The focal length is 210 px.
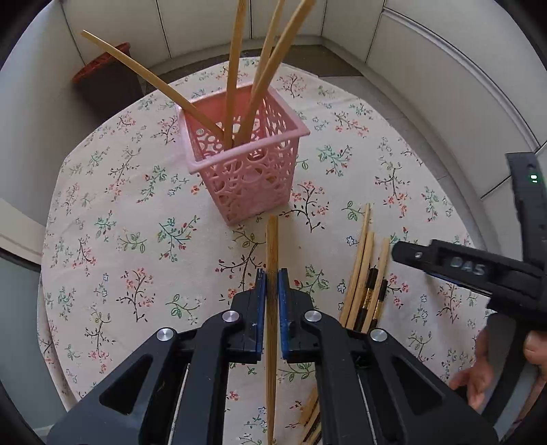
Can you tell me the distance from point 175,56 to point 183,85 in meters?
0.767

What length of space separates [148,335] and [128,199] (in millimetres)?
154

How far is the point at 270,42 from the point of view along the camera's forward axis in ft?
0.296

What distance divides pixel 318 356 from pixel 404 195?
22.5cm

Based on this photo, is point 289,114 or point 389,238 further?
point 389,238

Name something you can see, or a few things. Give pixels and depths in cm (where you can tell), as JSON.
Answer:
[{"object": "pink lattice basket", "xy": [246, 151]}, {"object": "floral tablecloth", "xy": [136, 222], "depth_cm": 19.7}]

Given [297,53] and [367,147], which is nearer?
[367,147]

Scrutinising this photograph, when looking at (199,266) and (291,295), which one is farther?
(199,266)

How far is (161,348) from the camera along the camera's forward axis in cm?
5.7

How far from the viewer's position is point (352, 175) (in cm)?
22.4

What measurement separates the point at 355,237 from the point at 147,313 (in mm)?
217

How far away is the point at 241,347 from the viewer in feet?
0.217

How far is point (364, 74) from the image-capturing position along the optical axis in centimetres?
78.0

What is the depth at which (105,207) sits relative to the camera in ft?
0.663

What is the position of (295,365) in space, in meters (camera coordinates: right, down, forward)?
(0.019, 0.122, 0.154)

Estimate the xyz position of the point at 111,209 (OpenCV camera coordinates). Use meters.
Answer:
(-0.198, -0.018, 0.201)

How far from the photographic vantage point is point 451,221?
208mm

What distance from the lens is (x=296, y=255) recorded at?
19.0 cm
